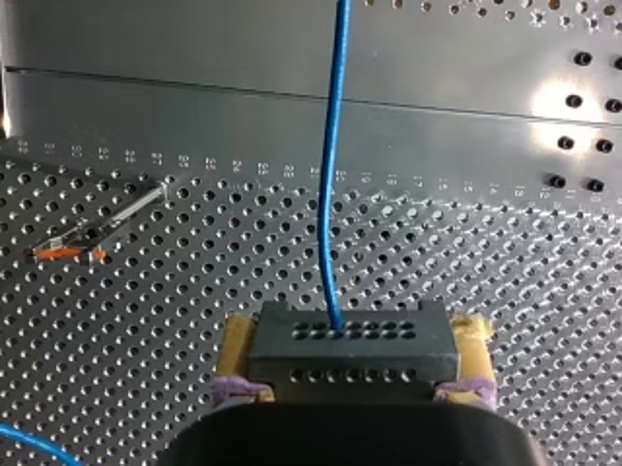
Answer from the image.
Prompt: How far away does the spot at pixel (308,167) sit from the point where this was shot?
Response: Seen from the camera, the spot at pixel (308,167) lies at a depth of 45.1 cm.

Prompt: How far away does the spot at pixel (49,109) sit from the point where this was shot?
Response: Seen from the camera, the spot at pixel (49,109) lies at a depth of 44.8 cm.

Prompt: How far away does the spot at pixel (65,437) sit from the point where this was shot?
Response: Seen from the camera, the spot at pixel (65,437) lies at a depth of 52.7 cm.

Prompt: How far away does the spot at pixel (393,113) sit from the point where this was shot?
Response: Seen from the camera, the spot at pixel (393,113) lies at a depth of 43.6 cm.

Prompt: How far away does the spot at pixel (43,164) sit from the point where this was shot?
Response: Seen from the camera, the spot at pixel (43,164) lies at a depth of 46.0 cm.

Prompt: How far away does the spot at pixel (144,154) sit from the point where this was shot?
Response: Seen from the camera, the spot at pixel (144,154) lies at a depth of 45.4 cm.

